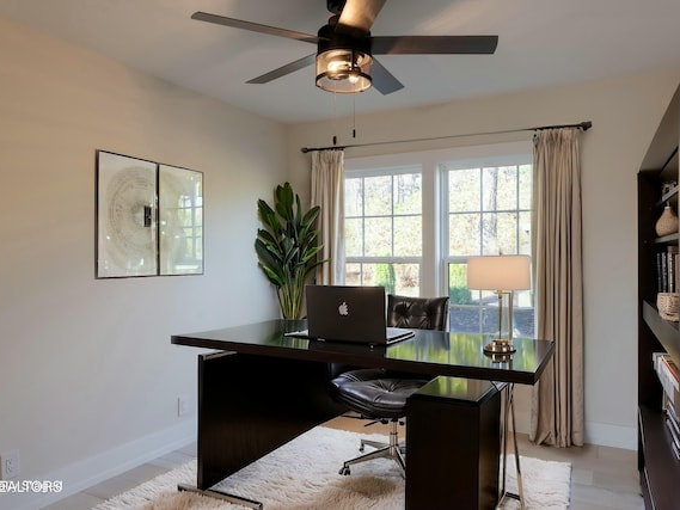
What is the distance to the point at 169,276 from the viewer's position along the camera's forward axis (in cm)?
348

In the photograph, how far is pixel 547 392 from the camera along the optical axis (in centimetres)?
362

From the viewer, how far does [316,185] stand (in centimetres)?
454

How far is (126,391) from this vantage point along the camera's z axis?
3.16m

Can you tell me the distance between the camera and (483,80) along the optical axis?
3.51 metres

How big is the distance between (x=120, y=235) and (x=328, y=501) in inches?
77.3

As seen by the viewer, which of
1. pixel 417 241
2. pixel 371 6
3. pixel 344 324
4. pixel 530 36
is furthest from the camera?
pixel 417 241

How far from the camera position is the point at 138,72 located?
3.24 metres

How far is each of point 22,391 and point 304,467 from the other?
160 centimetres

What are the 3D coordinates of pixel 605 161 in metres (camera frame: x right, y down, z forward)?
(1.84, -0.65, 3.54)

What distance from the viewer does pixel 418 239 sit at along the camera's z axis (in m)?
4.27

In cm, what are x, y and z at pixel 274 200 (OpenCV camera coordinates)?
(-59, -50, 457)

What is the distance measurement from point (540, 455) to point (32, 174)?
348cm

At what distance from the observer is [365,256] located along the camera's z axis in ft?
15.0

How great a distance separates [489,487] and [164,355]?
7.33 feet

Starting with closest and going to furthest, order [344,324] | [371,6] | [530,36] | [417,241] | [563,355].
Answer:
[371,6]
[344,324]
[530,36]
[563,355]
[417,241]

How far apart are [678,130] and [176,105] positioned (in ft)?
9.88

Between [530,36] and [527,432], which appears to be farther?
[527,432]

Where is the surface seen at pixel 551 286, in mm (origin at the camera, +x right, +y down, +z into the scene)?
(1486, 218, 3587)

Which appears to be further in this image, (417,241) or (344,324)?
(417,241)

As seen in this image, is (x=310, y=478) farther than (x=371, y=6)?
Yes

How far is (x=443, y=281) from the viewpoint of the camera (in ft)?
13.7

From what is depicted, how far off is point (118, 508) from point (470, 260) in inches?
83.9
